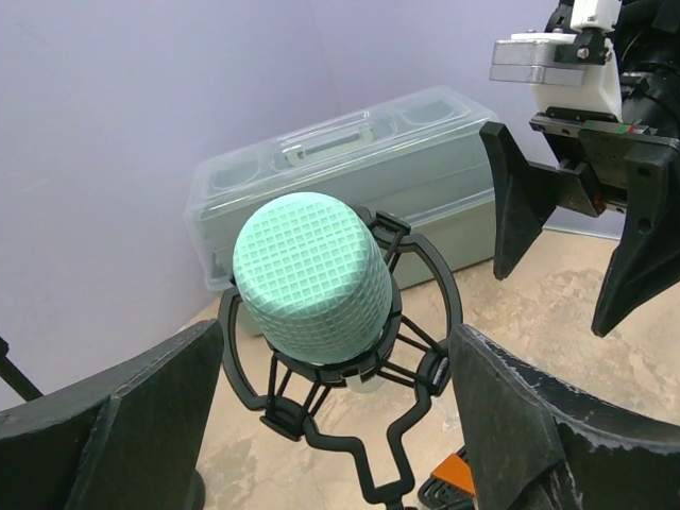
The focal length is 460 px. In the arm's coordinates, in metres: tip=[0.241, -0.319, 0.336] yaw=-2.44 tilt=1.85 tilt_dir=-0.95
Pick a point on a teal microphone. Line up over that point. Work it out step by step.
Teal microphone: at (312, 276)
Spot straight below the gripper: (334, 332)
Error right in the picture ~ 0.005 m (measured in the arm's xy plane; from this camera angle, the point appears left of the landing spot)
Error up in the picture ~ -0.017 m (measured in the arm's xy plane; from this camera angle, the point appears above the landing spot)
Picture right, in the arm's axes = (cos(yaw), sin(yaw)) = (cos(-2.44), sin(-2.44)) = (-0.764, -0.645)
Picture up, in the arm's axes = (-sin(yaw), cos(yaw)) = (0.645, -0.764)
Move = error right * picture right + error up * picture up = 0.005 * (-0.764, -0.645) + (-0.017) * (0.645, -0.764) = (-0.015, 0.010) m
Goal = tip + move = (0.241, -0.319) + (-0.015, 0.010) = (0.226, -0.309) m
Length of the move = sqrt((-0.015)**2 + 0.010**2) = 0.018 m
Lined up before moving (within 0.02 m)? 0.018 < 0.02, so yes
